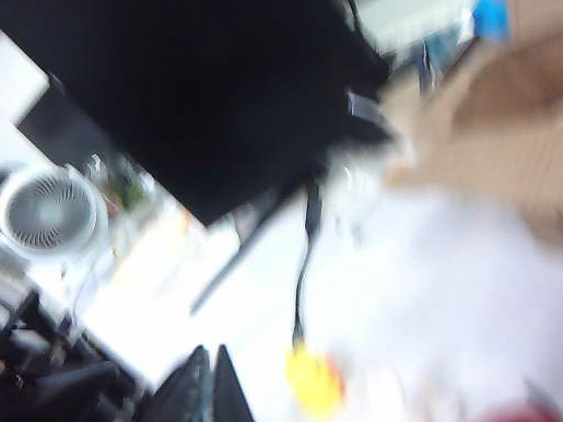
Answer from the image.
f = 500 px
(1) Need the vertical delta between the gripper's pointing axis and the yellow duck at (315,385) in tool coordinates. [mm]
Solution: 265mm down
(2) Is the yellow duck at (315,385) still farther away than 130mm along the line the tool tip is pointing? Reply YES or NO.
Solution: YES
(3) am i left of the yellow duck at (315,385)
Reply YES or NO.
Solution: YES
